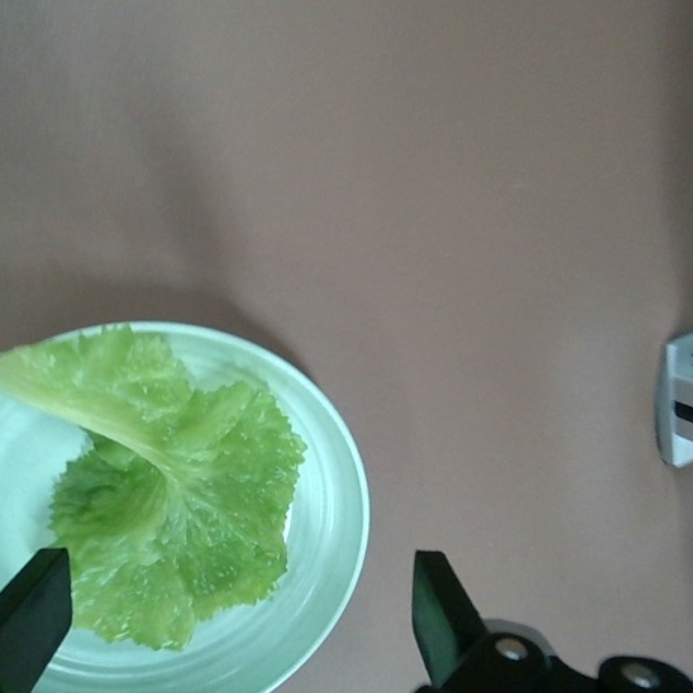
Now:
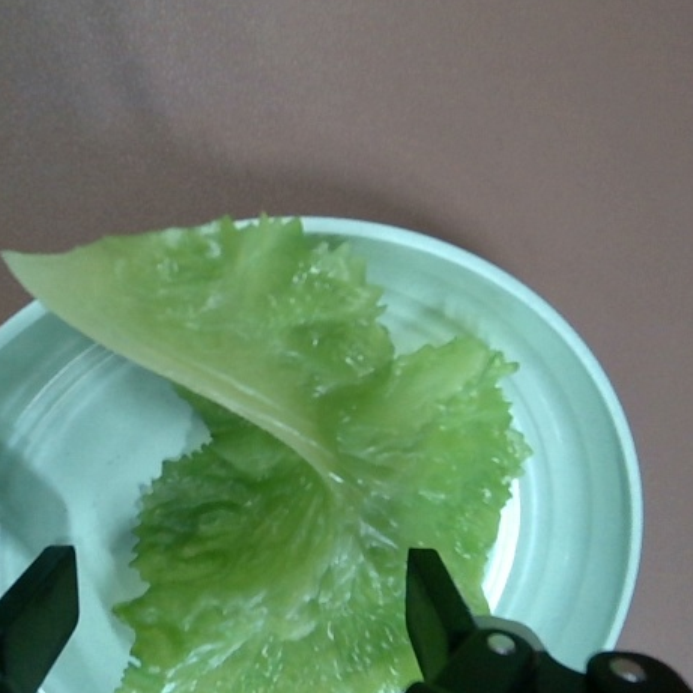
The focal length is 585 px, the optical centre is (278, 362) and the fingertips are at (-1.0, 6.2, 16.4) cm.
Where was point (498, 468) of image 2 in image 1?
[286, 458]
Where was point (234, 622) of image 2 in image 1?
[108, 555]
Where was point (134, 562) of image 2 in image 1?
[51, 526]
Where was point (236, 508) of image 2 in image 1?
[114, 489]
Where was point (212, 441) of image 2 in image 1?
[94, 448]
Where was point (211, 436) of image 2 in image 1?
[93, 445]
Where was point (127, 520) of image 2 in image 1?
[45, 500]
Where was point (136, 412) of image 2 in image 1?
[48, 433]
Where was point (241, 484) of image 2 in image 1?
[116, 474]
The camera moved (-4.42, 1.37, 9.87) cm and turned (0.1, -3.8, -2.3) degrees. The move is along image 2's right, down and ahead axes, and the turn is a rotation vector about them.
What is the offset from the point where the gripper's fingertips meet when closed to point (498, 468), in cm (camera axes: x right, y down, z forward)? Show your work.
Same point in image 1: (286, 458)
Lens distortion: small
Corrected for the turn = (286, 458) rotated by (-0.1, 3.8, 2.3) degrees = (321, 460)
Shift in x = 321 - 498 = -177 px
Pixels from centre = 321 - 278 = 43 px
Depth = (focal length * move right - pixels from centre * move ahead) / shift = (585 * (-4.42) - 43 * 9.87) / (-177) = (-2585.7 - 424.41) / (-177) = -3010.11 / (-177) = 17.0 cm
Right of the camera = (x - centre x) * depth / focal length = (498 - 278) * 17.0 / 585 = 6.4 cm
Down from the camera = (y - centre y) * depth / focal length = (468 - 362) * 17.0 / 585 = 3.1 cm
Offset = (right, down, depth) - fingertips = (6.4, 3.1, 17.0) - (-1.0, 6.2, 16.4) = (7.4, -3.1, 0.6) cm
Between the fingers? no
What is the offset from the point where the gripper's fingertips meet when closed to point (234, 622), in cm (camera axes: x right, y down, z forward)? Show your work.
Same point in image 1: (108, 555)
Lens distortion: small
Corrected for the turn = (108, 555) rotated by (-0.1, 3.8, 2.3) degrees = (142, 547)
Shift in x = 142 - 234 = -92 px
Pixels from centre = 142 - 278 = -136 px
Depth = (focal length * move right - pixels from centre * move ahead) / shift = (585 * (-4.42) - (-136) * 9.87) / (-92) = (-2585.7 - (-1342.32)) / (-92) = -1243.38 / (-92) = 13.5 cm
Right of the camera = (x - centre x) * depth / focal length = (234 - 278) * 13.5 / 585 = -1.0 cm
Down from the camera = (y - centre y) * depth / focal length = (622 - 362) * 13.5 / 585 = 6.0 cm
Offset = (right, down, depth) - fingertips = (-1.0, 6.0, 13.5) - (-1.0, 6.2, 16.4) = (0.0, -0.2, -2.9) cm
Between the fingers? maybe
